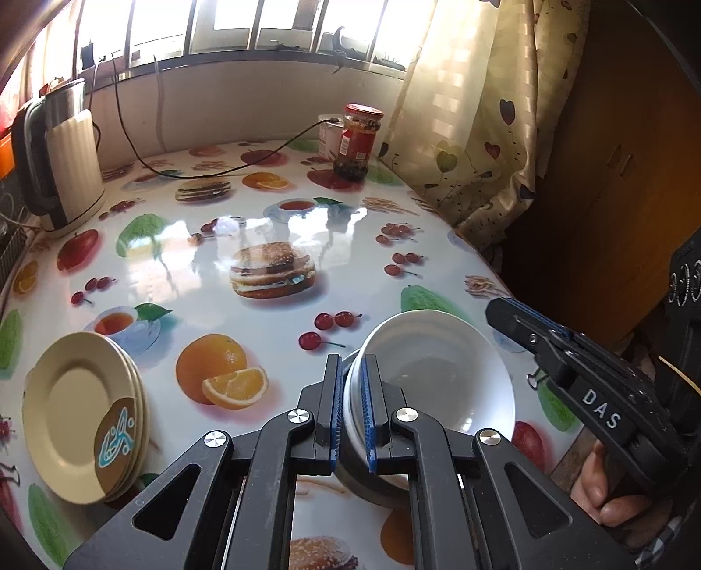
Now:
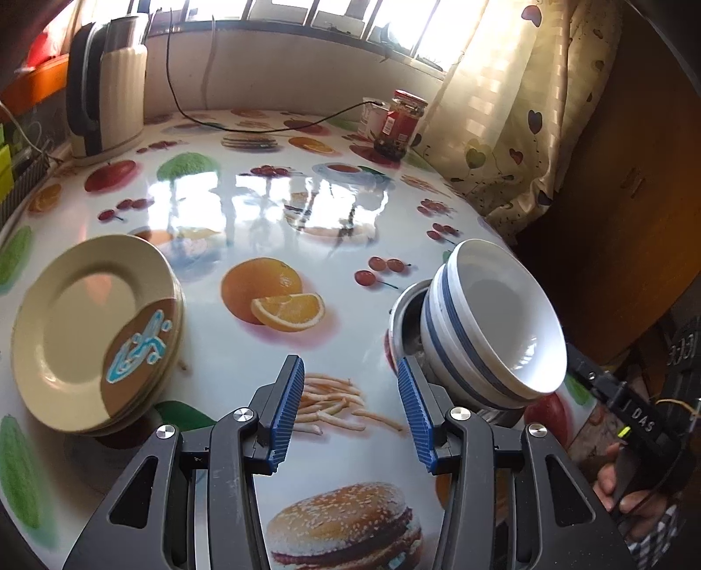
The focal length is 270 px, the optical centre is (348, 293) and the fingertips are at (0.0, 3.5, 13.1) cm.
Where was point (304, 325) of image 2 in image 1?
[249, 402]
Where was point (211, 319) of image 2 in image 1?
[170, 403]
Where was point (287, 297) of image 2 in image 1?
[233, 374]
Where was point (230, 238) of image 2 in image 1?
[182, 314]
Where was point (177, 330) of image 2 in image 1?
[140, 424]
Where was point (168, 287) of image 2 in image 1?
[127, 386]
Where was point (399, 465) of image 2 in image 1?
[343, 522]
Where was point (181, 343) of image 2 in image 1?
[147, 430]
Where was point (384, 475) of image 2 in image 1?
[330, 530]
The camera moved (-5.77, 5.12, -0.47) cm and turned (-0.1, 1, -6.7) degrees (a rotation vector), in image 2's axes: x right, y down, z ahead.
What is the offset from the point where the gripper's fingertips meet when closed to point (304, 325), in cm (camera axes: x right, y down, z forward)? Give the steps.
In image 1: (249, 402)
Lens distortion: too large to triangulate
Depth by eye ≈ 19.1 cm
Right of the camera = (x − centre x) × depth / focal length = (304 − 348) × 19.1 / 270 = -3.1 cm
Down from the camera = (y − centre y) × depth / focal length = (325 − 293) × 19.1 / 270 = 2.3 cm
Offset = (right, down, depth) − fingertips = (-3.1, 2.3, 19.1) − (0.0, 3.5, 13.1) = (-3.1, -1.2, 6.0) cm
Between the fingers? no
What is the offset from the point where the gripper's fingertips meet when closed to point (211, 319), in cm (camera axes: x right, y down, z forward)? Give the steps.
In image 1: (170, 403)
Lens distortion: too large to triangulate
Depth by eye ≈ 17.0 cm
Right of the camera ≈ -9.5 cm
Down from the camera ≈ 1.8 cm
Offset = (right, down, depth) − fingertips = (-9.5, 1.8, 17.0) − (0.0, 3.5, 13.1) = (-9.5, -1.7, 3.9) cm
Between the fingers? no
